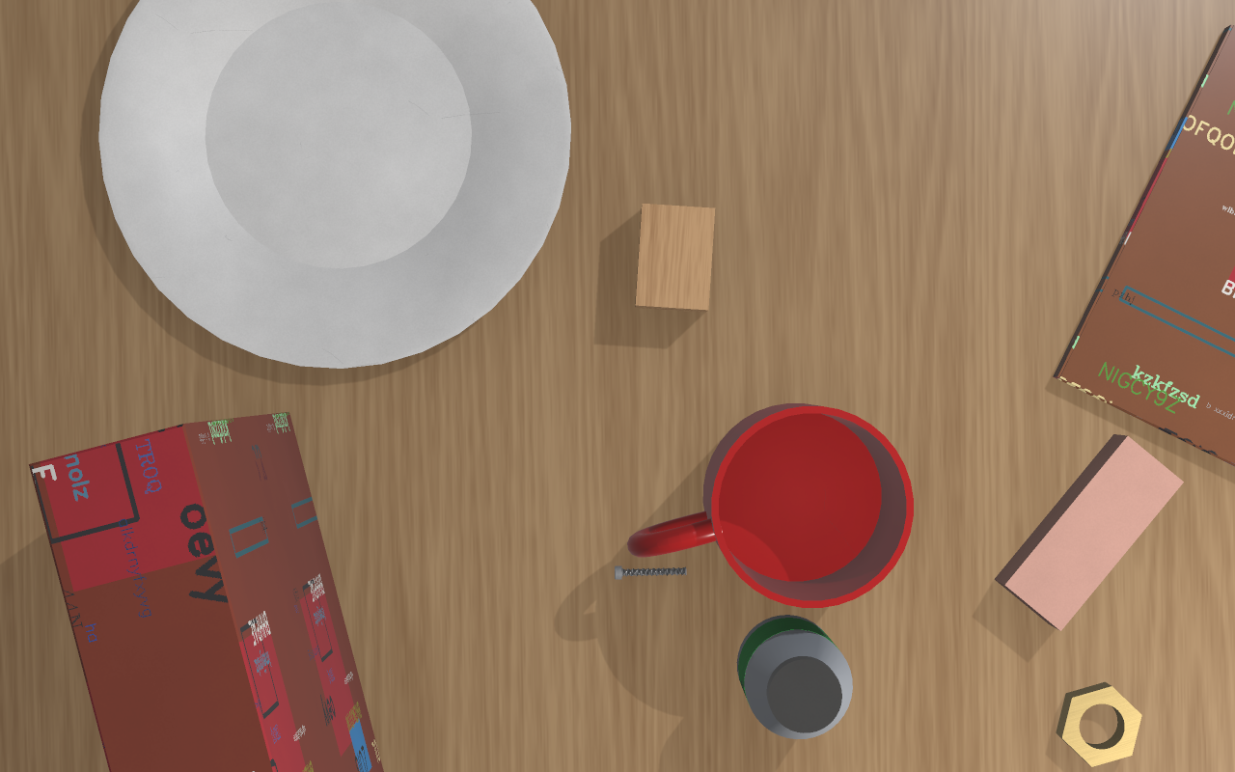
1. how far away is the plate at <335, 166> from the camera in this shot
Close to 1193 mm.
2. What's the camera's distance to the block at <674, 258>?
Maybe 1156 mm.
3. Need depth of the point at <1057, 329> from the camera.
Maybe 1197 mm.
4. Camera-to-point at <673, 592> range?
Looks like 1197 mm.
